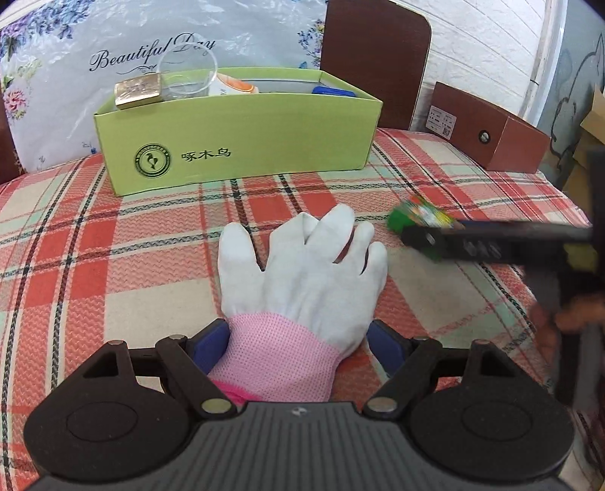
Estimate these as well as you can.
Report the depth value at the surface at x=266, y=319.
A. 14 mm
B. 65 mm
C. 143 mm
D. 30 mm
-> C
How far from the camera would you say the surface at x=177, y=362 is?
A. 47 mm
B. 78 mm
-> B
Which has the larger distance to the camera, the surface at x=330, y=207 or the surface at x=320, y=242?
A. the surface at x=330, y=207
B. the surface at x=320, y=242
-> A
The surface at x=463, y=265: how much farther than the surface at x=171, y=318?
A. 356 mm
B. 121 mm
C. 71 mm
D. 208 mm
-> C
Give the 3D distance separating the surface at x=266, y=319 and the surface at x=463, y=265.
A. 192 mm
B. 101 mm
C. 366 mm
-> A
What is the direct line distance between the surface at x=439, y=334 and the surface at x=177, y=362?
A. 169 mm
B. 92 mm
-> A
Is the gap between the camera and the surface at x=439, y=334 smaller than 120 mm?
A. Yes
B. No
-> B
